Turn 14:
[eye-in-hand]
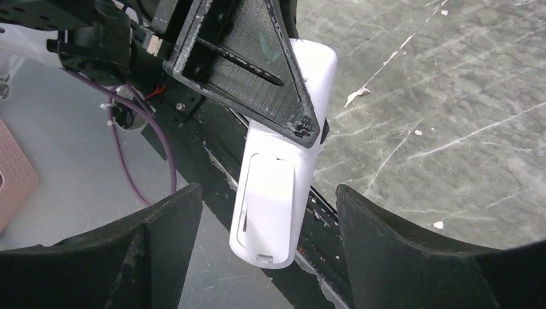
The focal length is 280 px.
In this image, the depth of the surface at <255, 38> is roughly 0.15 metres.
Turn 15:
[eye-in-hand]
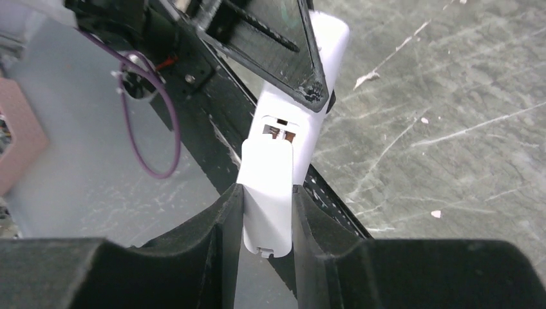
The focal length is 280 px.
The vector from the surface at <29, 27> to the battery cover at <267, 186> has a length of 0.69 metres.
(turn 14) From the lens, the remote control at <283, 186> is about 0.16 metres away.
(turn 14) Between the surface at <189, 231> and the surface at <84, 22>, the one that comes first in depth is the surface at <189, 231>.
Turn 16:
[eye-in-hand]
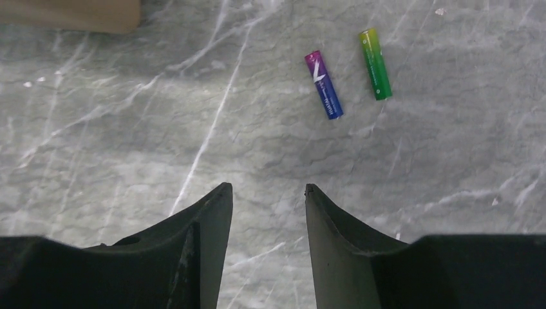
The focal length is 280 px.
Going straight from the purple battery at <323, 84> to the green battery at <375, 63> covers 0.03 metres.
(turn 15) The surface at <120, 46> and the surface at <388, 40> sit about 0.33 metres from each other.
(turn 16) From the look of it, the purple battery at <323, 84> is 0.17 metres from the camera.
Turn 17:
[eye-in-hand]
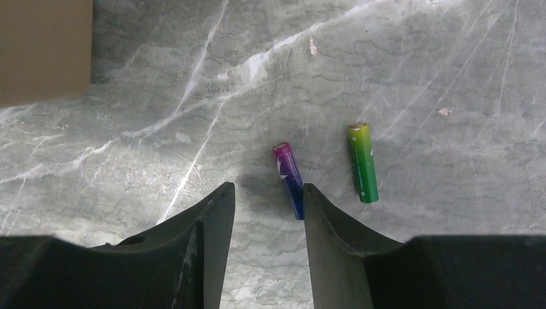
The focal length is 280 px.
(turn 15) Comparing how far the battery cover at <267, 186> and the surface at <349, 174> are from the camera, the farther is the surface at <349, 174>.
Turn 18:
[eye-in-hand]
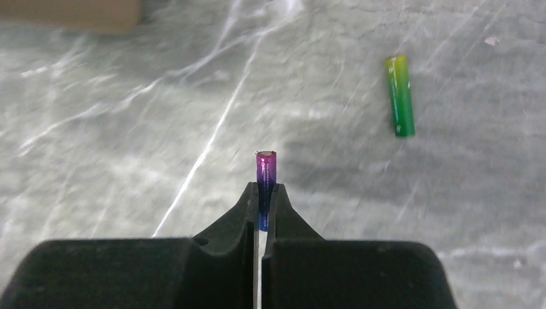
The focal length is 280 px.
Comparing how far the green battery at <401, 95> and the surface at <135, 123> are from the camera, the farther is the surface at <135, 123>.
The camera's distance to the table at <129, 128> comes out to 0.18 metres.
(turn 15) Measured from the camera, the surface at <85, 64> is 0.49 metres away.
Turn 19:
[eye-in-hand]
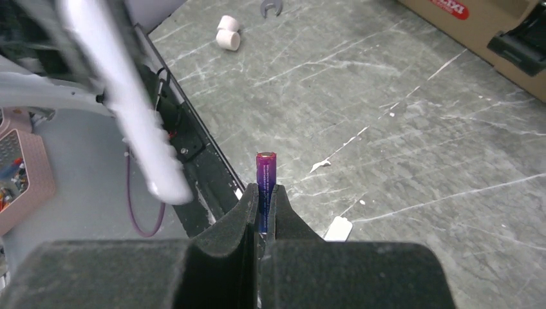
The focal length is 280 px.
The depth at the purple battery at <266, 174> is 0.14 metres.
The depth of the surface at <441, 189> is 0.38 metres.
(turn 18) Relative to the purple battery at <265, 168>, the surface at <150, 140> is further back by 0.04 metres.
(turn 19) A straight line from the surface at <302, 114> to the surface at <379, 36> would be 0.18 metres long.
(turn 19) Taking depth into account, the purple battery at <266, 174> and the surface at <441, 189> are 0.33 metres apart.
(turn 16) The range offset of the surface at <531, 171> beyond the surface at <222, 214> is 0.07 metres.
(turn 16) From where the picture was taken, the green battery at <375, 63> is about 0.17 metres away.
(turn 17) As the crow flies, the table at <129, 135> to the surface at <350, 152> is 0.12 metres.
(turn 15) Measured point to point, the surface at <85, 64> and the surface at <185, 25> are 0.21 metres apart.
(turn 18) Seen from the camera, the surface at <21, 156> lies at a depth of 0.20 metres.
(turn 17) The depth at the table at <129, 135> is 0.16 metres.
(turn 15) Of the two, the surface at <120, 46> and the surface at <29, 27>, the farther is the surface at <29, 27>.
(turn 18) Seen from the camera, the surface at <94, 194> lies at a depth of 0.20 metres.
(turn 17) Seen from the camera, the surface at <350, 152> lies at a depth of 0.15 metres.
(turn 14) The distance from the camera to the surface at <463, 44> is 0.31 metres.
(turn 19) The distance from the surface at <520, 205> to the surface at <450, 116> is 0.14 metres.
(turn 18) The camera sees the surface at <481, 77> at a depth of 0.14 metres.
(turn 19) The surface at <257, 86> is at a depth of 0.52 metres.
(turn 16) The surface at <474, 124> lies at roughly 0.18 metres from the camera.
